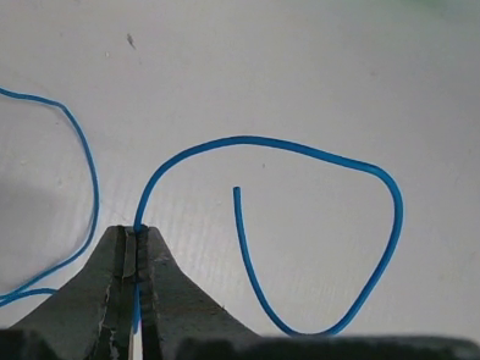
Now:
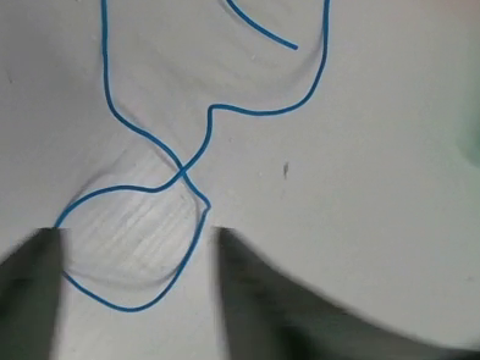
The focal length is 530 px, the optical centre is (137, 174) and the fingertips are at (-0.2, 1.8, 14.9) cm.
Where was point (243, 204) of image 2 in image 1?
[109, 88]
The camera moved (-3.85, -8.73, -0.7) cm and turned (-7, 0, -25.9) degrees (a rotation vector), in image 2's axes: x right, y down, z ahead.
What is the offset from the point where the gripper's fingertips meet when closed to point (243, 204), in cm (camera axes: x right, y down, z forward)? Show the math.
Match in image 1: (109, 88)
Lens distortion: small
Corrected for the turn = (109, 88) rotated by (7, 0, 25.9) degrees = (164, 18)
Disparity in y = 18 − 204 = -186 px
Pixels from centre = 18 − 174 = -156 px
Depth = (focal length × move down − pixels from centre × move ahead) / disparity = (530 × (-8.73) − (-156) × (-0.7)) / (-186) = (-4626.9 − 109.2) / (-186) = -4736.1 / (-186) = 25.5 cm
Right of the camera = (x − centre x) × depth / focal length = (243 − 137) × 25.5 / 530 = 5.1 cm
Down from the camera = (y − centre y) × depth / focal length = (204 − 174) × 25.5 / 530 = 1.4 cm
Offset = (right, down, depth) − fingertips = (5.1, 1.4, 25.5) − (-0.2, 1.8, 14.9) = (5.3, -0.4, 10.6) cm
Between the fingers? no
